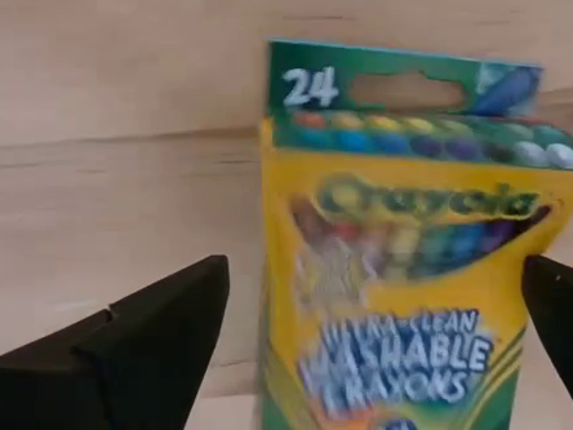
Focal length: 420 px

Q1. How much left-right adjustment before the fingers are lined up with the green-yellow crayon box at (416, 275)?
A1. 9mm right

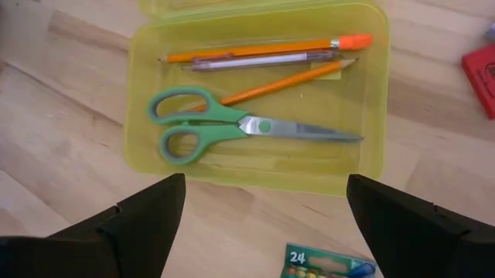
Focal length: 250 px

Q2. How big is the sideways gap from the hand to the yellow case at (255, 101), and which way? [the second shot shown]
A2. 2mm left

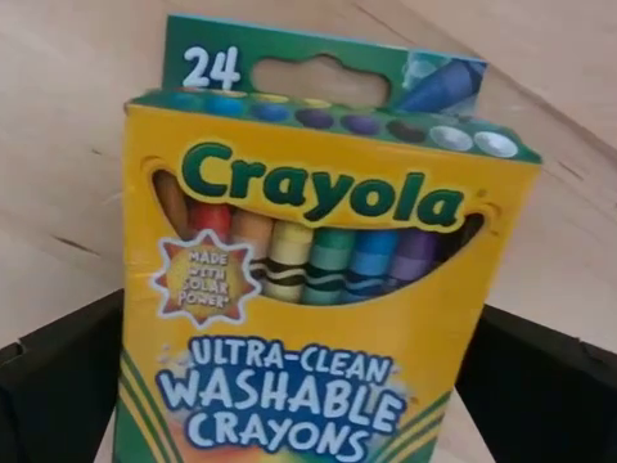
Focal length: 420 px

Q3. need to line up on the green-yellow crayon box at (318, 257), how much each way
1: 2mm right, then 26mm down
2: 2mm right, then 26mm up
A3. 2: 2mm right, then 26mm up

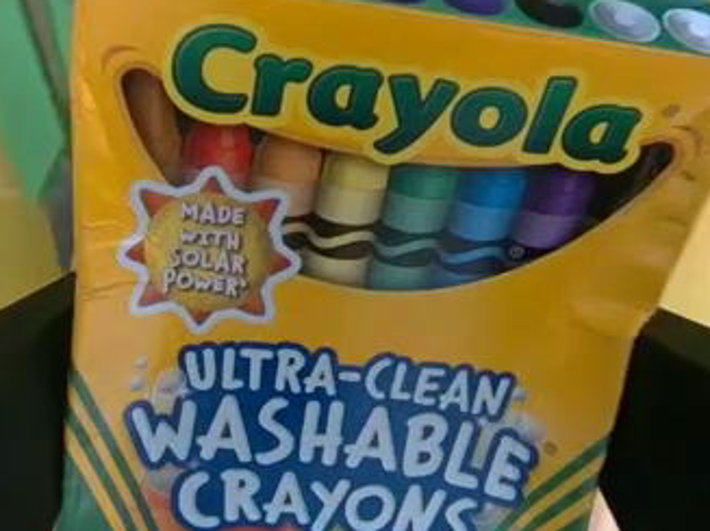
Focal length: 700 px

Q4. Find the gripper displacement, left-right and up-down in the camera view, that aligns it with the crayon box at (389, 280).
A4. 3mm right, then 19mm up

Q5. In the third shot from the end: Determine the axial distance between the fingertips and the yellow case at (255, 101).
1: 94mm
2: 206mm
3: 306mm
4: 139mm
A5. 4: 139mm

